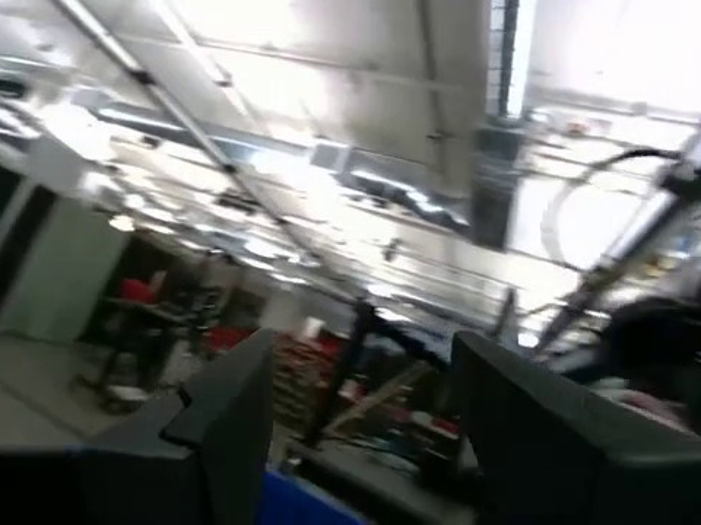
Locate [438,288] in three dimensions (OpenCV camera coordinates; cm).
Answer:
(92.6, 27.2, 507.4)

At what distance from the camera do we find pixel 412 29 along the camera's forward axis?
2.61m

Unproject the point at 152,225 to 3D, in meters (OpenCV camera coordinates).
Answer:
(-2.112, -0.396, 4.928)

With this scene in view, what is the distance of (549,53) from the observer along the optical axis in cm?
246.8

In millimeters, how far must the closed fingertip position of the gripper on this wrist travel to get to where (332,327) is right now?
4825

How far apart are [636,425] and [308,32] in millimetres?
3135

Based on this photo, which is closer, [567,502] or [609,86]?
[567,502]

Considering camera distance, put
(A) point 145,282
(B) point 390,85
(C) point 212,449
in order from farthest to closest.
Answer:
(A) point 145,282
(B) point 390,85
(C) point 212,449

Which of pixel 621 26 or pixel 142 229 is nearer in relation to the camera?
pixel 621 26

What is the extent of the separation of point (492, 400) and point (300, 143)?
156.15 inches

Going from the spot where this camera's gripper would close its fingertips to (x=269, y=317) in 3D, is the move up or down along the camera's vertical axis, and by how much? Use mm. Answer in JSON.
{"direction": "down", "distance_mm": 544}

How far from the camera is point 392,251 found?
16.303 ft

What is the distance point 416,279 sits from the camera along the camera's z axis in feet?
16.67

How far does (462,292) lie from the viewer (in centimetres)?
507.0

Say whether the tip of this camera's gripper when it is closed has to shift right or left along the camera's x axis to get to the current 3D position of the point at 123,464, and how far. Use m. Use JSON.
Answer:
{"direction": "left", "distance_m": 0.023}

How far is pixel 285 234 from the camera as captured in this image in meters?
5.05

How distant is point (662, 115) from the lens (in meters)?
2.60

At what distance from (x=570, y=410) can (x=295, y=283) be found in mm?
4962

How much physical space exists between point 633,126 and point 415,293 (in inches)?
106.35

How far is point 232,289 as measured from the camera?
4873mm

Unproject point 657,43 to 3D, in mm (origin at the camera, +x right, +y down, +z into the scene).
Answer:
(1406, -1008, 2241)

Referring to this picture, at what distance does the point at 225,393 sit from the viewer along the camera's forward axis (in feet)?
0.23

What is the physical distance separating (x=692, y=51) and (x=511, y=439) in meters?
2.81

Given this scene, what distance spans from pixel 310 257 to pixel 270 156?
1478 mm

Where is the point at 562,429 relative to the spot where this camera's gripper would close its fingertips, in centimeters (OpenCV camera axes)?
(2.5, 0.3, -4.4)

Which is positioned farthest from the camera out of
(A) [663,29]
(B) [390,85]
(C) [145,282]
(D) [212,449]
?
(C) [145,282]

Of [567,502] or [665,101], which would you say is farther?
[665,101]
